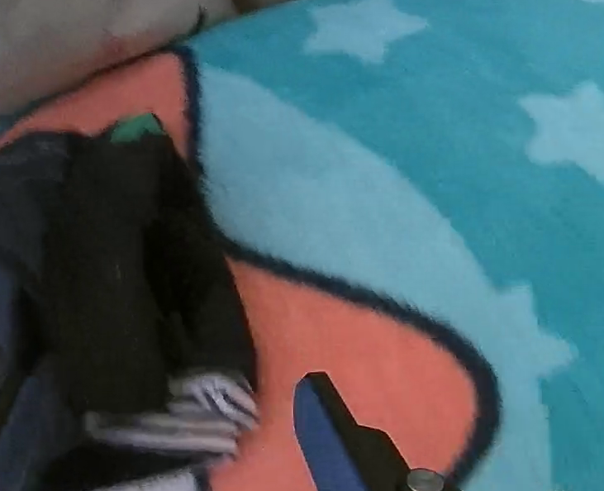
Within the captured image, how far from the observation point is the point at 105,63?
0.795ft

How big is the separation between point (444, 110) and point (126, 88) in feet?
0.527

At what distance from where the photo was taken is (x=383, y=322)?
186 millimetres

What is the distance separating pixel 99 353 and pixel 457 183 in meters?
0.150

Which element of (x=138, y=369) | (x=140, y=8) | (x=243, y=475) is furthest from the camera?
(x=140, y=8)

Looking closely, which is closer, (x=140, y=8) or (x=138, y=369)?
(x=138, y=369)

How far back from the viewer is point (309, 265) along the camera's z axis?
199 mm

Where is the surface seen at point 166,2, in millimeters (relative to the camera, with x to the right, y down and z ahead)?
(-64, -126, 233)

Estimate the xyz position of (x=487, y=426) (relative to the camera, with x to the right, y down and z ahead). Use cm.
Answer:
(6.9, 6.2, 16.5)

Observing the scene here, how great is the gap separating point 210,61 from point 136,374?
6.49 inches

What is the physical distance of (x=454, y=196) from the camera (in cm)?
20.0

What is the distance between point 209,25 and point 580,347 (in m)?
0.245

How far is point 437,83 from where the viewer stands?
0.219m

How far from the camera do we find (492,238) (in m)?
0.191

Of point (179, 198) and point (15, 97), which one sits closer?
point (179, 198)

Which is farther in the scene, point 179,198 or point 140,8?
point 140,8

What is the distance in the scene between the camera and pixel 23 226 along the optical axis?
14.6 cm

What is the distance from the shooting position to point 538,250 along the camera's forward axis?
0.609 feet

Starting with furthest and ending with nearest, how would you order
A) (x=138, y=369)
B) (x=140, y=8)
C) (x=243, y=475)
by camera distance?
(x=140, y=8) > (x=243, y=475) > (x=138, y=369)

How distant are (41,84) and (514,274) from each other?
0.792ft

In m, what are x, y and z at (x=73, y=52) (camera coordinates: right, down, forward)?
(-0.107, -0.096, 0.217)

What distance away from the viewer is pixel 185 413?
0.163m

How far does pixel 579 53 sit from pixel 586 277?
4.48 inches
